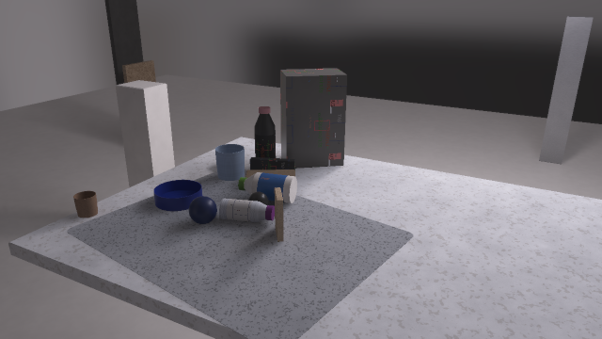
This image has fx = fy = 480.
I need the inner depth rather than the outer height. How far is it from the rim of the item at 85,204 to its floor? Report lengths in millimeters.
42
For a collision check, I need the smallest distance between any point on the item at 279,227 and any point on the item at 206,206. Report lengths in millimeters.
120
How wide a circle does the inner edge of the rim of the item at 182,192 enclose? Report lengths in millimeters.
102
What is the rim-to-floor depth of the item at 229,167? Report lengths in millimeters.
66
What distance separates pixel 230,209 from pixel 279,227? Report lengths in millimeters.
127
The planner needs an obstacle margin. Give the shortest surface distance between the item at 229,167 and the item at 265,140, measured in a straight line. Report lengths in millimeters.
40
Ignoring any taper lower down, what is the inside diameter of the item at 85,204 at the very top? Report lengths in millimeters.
41
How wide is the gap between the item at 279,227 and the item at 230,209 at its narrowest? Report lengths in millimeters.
8
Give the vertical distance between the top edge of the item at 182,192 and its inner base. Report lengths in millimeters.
26
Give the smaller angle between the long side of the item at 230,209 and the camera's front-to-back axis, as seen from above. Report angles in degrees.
79
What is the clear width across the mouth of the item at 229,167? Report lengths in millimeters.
69
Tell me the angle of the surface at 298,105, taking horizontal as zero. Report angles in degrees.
90
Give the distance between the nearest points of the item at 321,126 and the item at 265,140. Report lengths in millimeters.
26
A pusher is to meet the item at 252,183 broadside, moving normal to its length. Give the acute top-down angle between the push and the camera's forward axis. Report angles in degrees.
16
